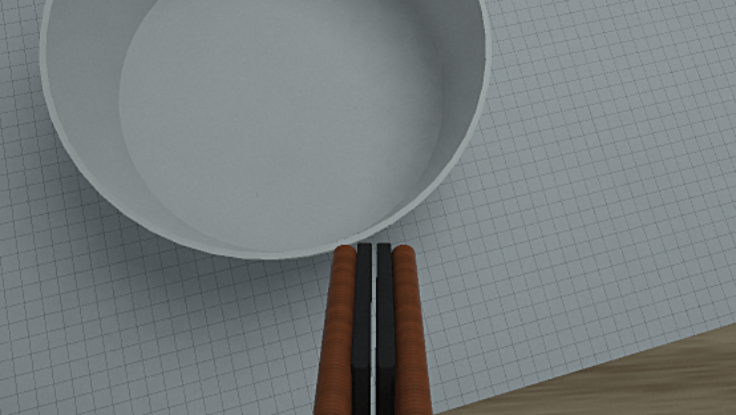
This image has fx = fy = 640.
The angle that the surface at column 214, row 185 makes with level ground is 0 degrees.
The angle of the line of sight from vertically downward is 9 degrees.
